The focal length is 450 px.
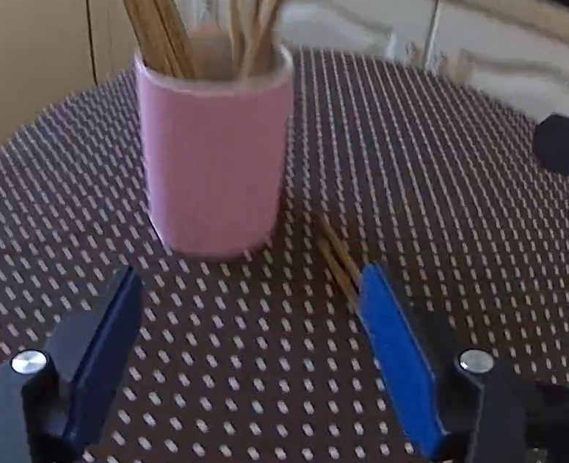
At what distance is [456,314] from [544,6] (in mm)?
505

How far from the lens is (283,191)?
30.8 centimetres

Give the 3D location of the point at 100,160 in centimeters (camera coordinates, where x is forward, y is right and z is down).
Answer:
(31.0, -13.4, -4.9)

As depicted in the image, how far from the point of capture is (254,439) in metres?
0.19

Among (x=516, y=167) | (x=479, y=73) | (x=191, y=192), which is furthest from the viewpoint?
(x=479, y=73)

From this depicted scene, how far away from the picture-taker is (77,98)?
1.187 ft

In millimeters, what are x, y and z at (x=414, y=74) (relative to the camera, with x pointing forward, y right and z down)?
(468, 148, -170)

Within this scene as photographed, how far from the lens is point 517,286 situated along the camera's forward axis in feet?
0.88

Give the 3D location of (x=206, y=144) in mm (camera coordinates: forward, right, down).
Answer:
(208, -37, -41)

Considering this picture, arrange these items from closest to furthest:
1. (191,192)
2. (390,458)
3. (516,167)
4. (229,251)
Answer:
(390,458) < (191,192) < (229,251) < (516,167)

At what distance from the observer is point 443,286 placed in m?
0.27

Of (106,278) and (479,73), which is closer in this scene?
(106,278)

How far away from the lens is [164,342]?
8.65 inches

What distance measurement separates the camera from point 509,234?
0.30 m

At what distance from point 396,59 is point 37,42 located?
75.9 centimetres

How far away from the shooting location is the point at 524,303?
0.849 feet

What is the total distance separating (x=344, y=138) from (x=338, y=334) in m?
0.18

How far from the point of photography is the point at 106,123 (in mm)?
344

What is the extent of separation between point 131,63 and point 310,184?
833 mm

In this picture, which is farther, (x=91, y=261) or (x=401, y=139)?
(x=401, y=139)

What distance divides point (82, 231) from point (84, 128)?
0.386ft

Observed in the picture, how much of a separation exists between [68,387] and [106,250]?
195 mm

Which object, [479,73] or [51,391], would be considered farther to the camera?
[479,73]
